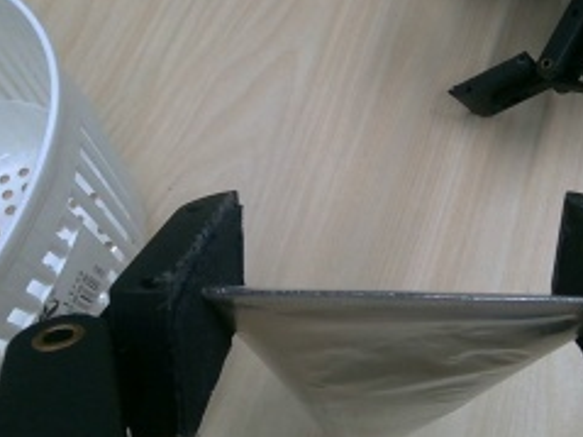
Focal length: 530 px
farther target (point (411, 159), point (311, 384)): point (411, 159)
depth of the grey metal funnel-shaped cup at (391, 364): 7.8 centimeters
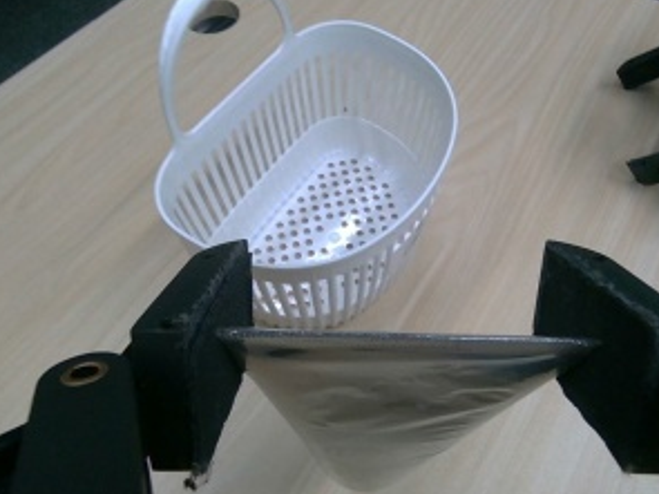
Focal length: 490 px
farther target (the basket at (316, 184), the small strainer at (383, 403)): the basket
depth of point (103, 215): 33.9 centimeters
